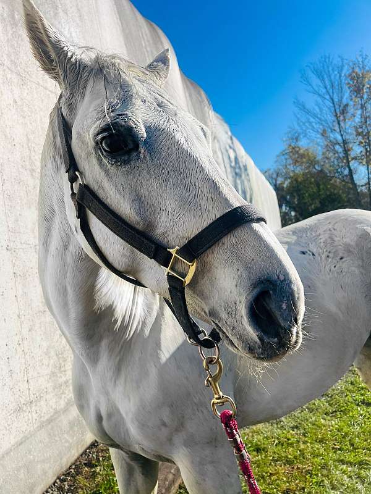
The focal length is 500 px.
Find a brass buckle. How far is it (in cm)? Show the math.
Location: (188, 263)
Edge pixels: (167, 249), (190, 280)
Size in pixels = √((190 - 167)² + (280 - 249)²) = 39 px
Real size ≈ 6.0 cm
Depth = focal length × real size / size in pixels = 500 × 6.0 / 39 = 76.9 cm
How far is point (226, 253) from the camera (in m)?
0.760
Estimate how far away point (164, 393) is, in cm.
101.6
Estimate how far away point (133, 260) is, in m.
0.885
